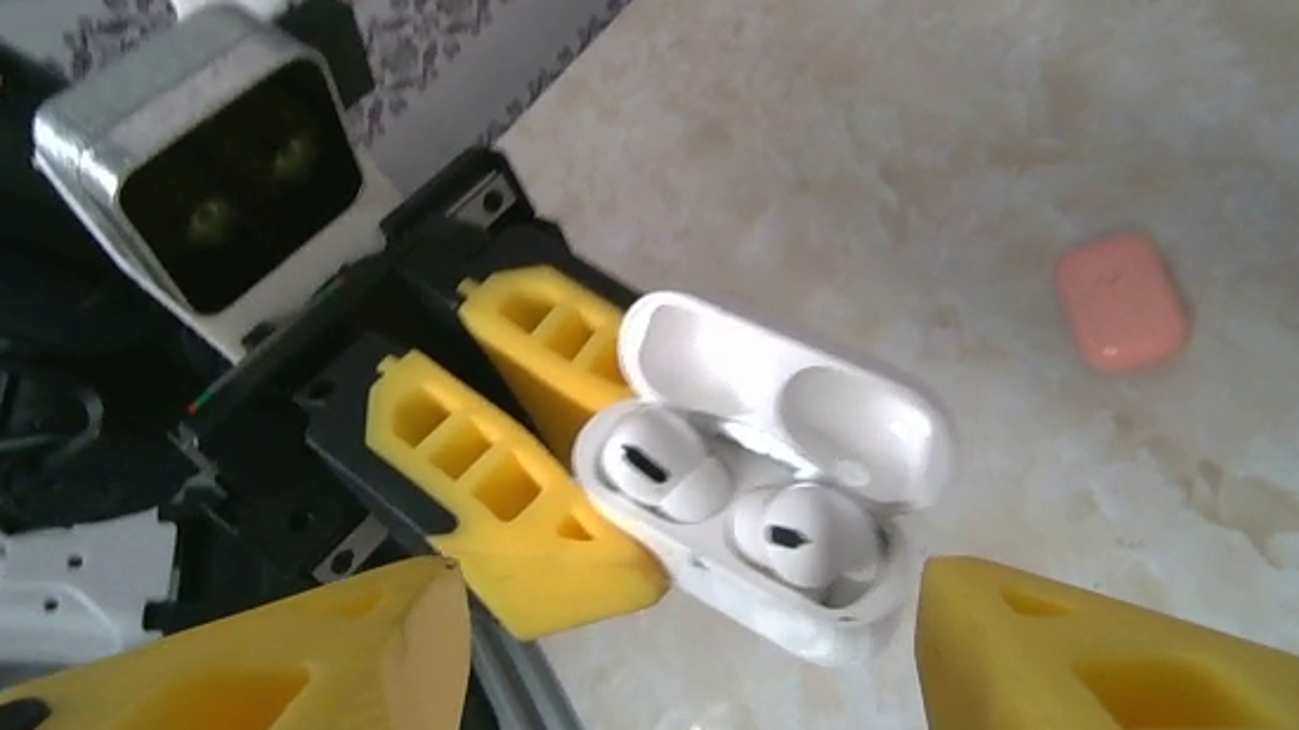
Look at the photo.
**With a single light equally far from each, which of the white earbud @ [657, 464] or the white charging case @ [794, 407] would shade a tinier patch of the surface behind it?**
the white earbud

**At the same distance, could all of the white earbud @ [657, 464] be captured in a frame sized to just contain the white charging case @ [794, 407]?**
yes

